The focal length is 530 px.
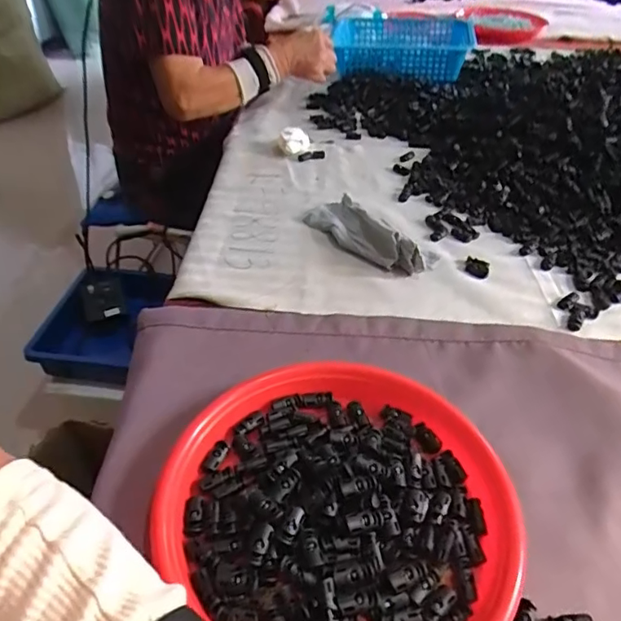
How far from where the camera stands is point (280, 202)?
2.478 feet

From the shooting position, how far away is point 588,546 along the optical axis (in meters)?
0.390

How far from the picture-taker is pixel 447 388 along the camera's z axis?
0.500 m

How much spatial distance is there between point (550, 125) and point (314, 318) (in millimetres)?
490

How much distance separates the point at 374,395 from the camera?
0.471 m

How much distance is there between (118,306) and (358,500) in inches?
28.60

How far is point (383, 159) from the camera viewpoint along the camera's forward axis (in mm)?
857

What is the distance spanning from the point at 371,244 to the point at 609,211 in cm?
32.9

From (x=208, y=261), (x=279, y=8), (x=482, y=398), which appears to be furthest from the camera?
(x=279, y=8)

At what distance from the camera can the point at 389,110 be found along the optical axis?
0.974 metres

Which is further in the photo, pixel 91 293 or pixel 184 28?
pixel 91 293

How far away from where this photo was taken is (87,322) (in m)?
0.977

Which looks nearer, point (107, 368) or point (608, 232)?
point (608, 232)

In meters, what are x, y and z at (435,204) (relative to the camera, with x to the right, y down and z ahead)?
(0.176, -0.149, 0.745)

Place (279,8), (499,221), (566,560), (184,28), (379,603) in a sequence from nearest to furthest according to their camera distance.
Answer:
1. (379,603)
2. (566,560)
3. (499,221)
4. (184,28)
5. (279,8)

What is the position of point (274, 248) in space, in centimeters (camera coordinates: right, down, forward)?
(-4.6, -7.9, 67.2)

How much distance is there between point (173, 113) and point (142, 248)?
0.319m

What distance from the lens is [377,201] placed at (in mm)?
755

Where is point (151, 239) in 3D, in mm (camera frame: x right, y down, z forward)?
(-333, -150, 1112)

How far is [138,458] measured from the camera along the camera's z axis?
1.502 feet

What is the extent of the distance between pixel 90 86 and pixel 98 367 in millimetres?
2054

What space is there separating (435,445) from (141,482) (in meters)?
0.250

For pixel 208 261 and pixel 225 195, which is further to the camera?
pixel 225 195
